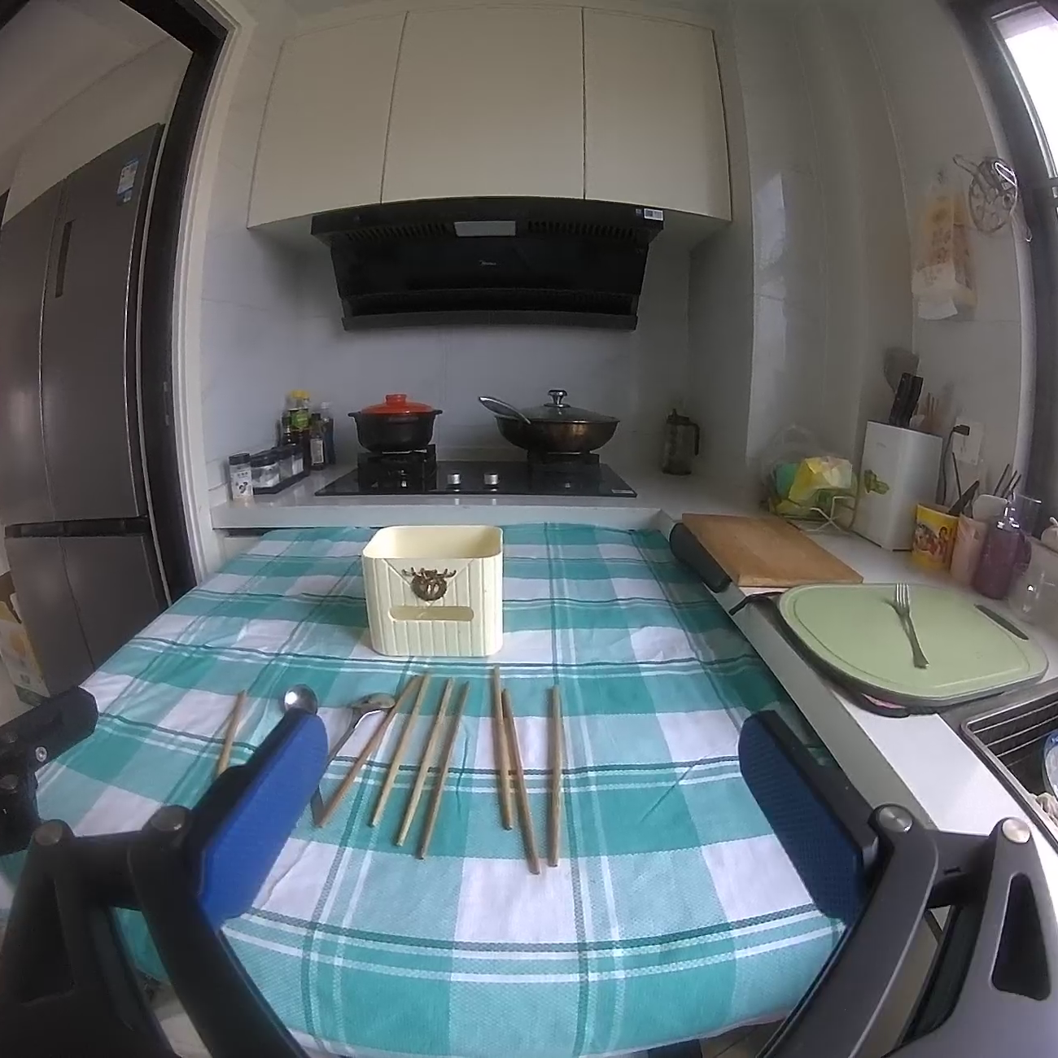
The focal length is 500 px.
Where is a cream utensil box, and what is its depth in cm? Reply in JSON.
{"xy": [432, 582], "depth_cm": 54.7}
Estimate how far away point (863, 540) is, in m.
0.875
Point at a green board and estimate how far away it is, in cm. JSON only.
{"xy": [848, 626], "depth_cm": 49.7}
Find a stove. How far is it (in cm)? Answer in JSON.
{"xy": [382, 472], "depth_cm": 123.8}
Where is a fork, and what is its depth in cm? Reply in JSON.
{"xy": [902, 589], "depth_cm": 55.9}
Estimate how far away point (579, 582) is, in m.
0.802
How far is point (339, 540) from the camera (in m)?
0.967
